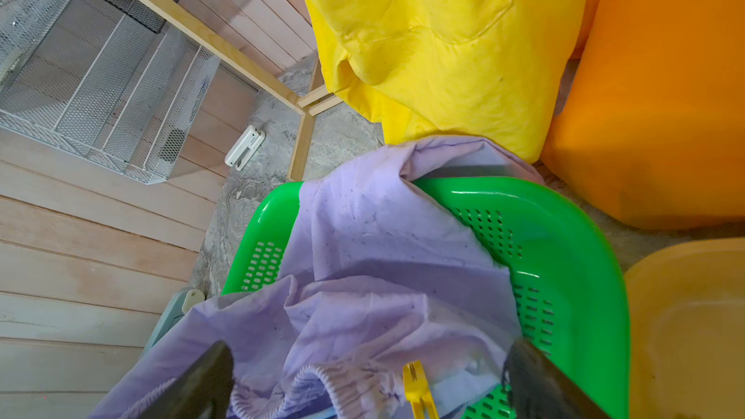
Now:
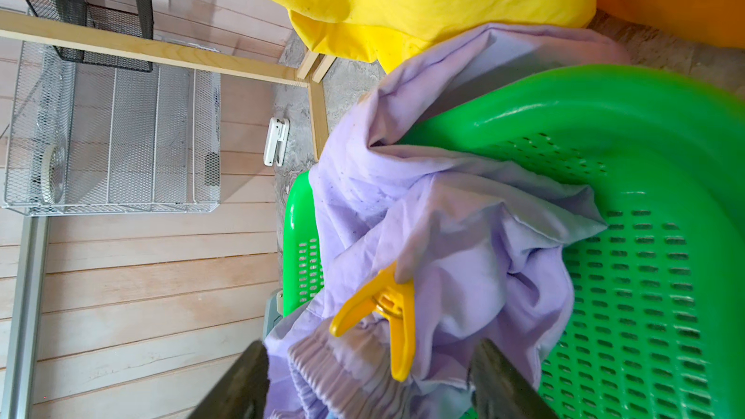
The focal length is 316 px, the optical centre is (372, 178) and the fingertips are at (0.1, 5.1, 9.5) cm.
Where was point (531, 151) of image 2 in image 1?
[485, 223]
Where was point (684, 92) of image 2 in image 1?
[582, 221]
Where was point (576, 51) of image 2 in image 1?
[525, 175]
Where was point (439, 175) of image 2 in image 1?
[430, 216]
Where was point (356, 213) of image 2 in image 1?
[334, 229]
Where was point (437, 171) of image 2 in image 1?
[430, 212]
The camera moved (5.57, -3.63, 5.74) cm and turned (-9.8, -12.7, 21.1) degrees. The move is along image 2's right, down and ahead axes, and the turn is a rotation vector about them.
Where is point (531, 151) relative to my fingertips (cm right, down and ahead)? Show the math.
Same point in image 1: (485, 223)
Lens distortion: small, but non-square pixels can throw off triangulation
Depth ≈ 14.7 cm
Right of the camera = (x − centre x) × depth / focal length = (531 − 372) × 14.7 / 316 = 7.4 cm
Down from the camera = (y − centre y) × depth / focal length = (151 − 178) × 14.7 / 316 = -1.3 cm
Offset = (right, down, depth) − fingertips = (7.4, -1.3, 14.7) − (0.1, 5.1, 9.5) = (7.3, -6.4, 5.2) cm
Is that point where the fingertips would close? no
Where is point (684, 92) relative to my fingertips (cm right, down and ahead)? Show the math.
Same point in image 1: (582, 221)
Lens distortion: small, but non-square pixels can throw off triangulation
Depth ≈ 8.7 cm
Right of the camera ≈ 8.7 cm
Down from the camera ≈ -2.2 cm
Offset = (right, down, depth) − fingertips = (8.7, -2.2, 8.7) − (0.1, 5.1, 9.5) = (8.6, -7.3, -0.8) cm
Is that point where the fingertips would close? no
